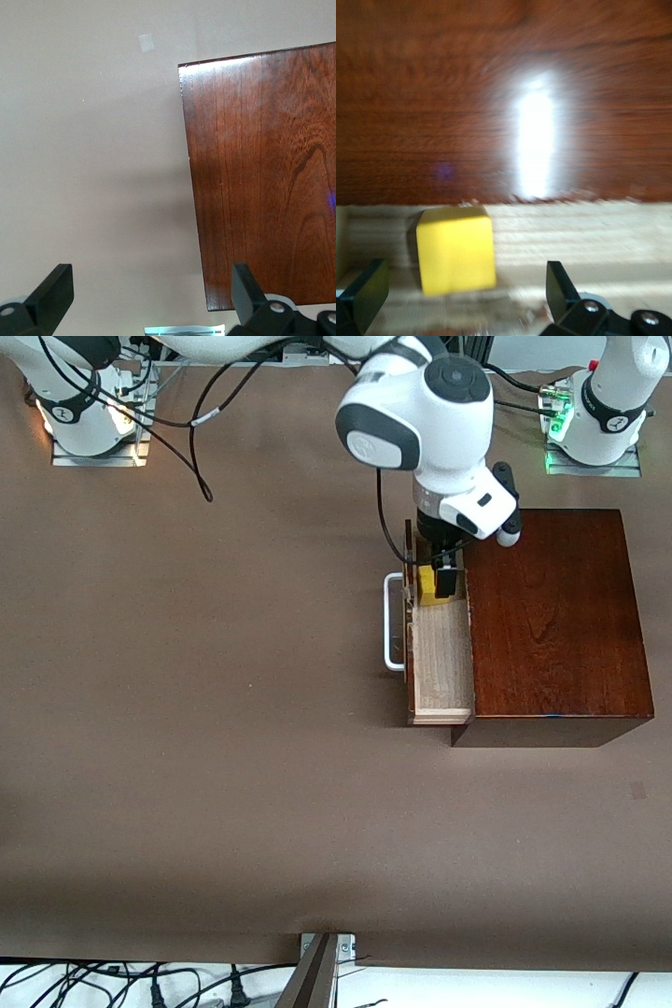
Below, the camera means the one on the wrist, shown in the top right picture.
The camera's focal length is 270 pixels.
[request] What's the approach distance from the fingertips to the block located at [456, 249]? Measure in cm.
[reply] 2.1cm more.
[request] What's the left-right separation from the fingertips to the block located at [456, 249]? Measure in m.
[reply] About 0.010m to the left.
